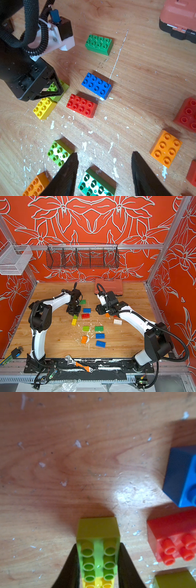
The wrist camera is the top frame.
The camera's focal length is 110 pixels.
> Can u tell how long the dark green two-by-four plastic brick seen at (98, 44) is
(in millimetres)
66 millimeters
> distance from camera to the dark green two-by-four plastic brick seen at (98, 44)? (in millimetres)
266 millimeters
